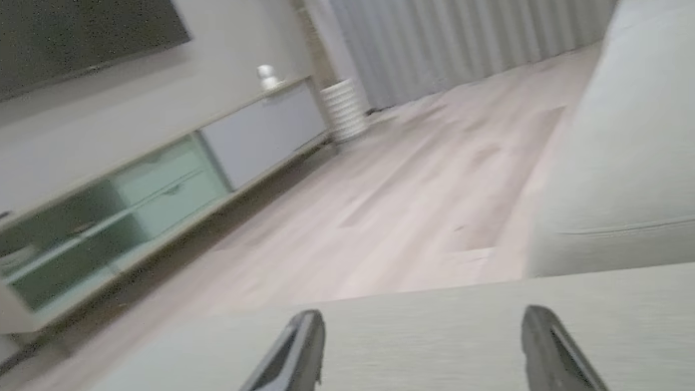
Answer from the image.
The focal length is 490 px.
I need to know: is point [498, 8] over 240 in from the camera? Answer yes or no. no
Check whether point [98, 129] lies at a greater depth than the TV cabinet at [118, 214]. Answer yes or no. yes
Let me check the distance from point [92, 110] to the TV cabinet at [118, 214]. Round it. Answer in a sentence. Taking depth into account, point [92, 110] and the TV cabinet at [118, 214] are 60 cm apart.
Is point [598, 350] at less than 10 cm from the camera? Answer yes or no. no
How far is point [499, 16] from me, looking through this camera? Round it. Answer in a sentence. The camera sees point [499, 16] at a depth of 345 cm.
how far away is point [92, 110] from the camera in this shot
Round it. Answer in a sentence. From where the picture was taken, point [92, 110] is about 243 cm away.
